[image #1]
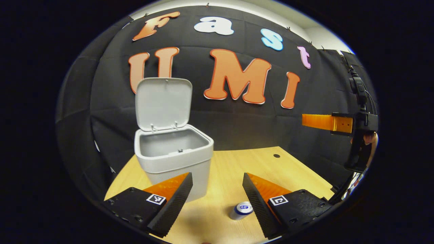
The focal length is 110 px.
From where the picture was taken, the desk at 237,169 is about 0.563 meters away.
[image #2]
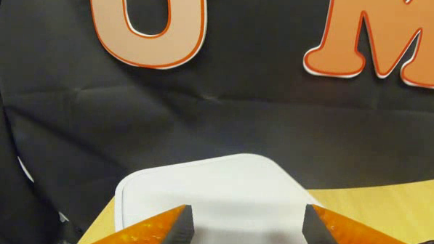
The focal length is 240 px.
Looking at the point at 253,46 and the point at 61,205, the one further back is the point at 61,205.
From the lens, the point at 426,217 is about 0.399 meters away.
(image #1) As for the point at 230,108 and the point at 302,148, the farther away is the point at 302,148.
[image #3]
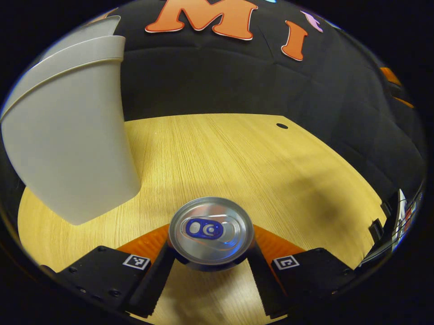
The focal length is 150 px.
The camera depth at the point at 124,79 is 0.321 meters.
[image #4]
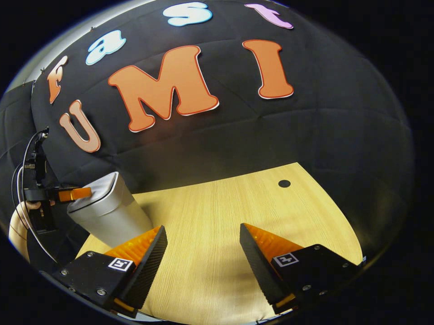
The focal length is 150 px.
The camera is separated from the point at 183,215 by 0.527 meters.
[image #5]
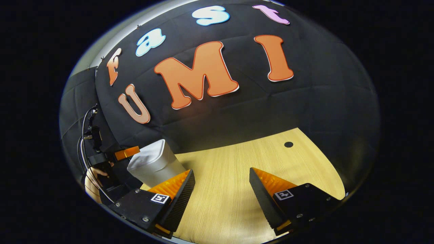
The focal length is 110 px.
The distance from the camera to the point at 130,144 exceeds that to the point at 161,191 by 0.632 meters.
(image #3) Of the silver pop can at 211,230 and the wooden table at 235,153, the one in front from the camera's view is the silver pop can.
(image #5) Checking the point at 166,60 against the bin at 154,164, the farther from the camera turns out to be the point at 166,60.
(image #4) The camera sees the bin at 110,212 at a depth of 0.295 meters.
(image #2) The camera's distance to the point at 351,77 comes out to 0.380 meters.
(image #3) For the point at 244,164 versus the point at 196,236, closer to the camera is the point at 196,236.
